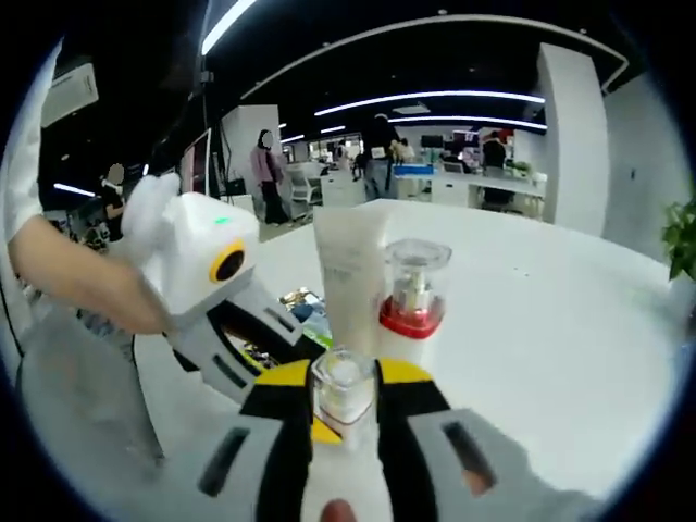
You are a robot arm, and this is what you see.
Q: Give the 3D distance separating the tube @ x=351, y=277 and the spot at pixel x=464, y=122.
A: approximately 605.5 cm
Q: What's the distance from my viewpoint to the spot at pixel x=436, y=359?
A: approximately 23.8 cm
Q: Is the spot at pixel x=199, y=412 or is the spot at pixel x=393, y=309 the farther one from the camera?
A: the spot at pixel x=199, y=412
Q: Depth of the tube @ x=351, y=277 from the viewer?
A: approximately 15.3 cm
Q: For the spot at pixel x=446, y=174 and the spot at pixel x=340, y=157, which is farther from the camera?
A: the spot at pixel x=340, y=157
